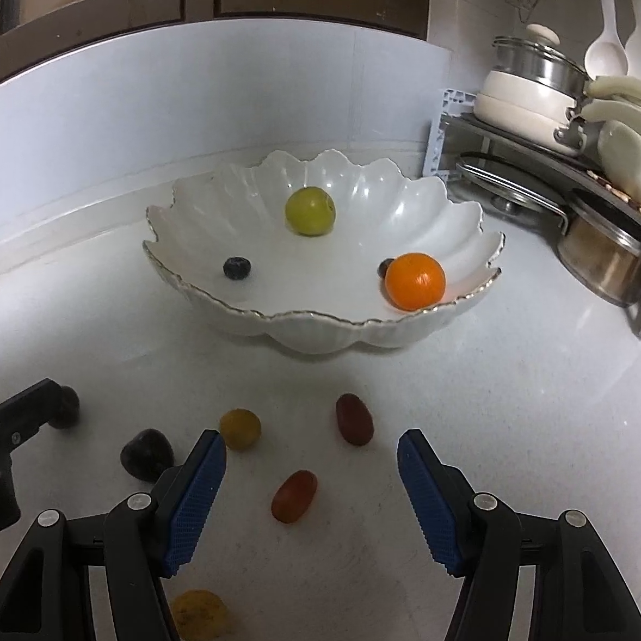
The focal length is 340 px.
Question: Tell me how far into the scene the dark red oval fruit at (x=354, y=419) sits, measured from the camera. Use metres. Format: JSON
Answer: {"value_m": 0.178}

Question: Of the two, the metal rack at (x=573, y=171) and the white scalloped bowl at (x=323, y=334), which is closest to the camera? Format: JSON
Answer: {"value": "white scalloped bowl"}

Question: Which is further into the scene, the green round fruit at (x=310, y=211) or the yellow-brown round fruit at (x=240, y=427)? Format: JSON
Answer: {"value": "green round fruit"}

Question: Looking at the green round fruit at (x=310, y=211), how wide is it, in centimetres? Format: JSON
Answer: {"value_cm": 4.8}

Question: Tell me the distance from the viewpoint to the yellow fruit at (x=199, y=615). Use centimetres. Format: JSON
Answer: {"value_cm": 9.8}

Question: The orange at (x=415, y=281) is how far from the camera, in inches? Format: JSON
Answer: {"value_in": 8.8}

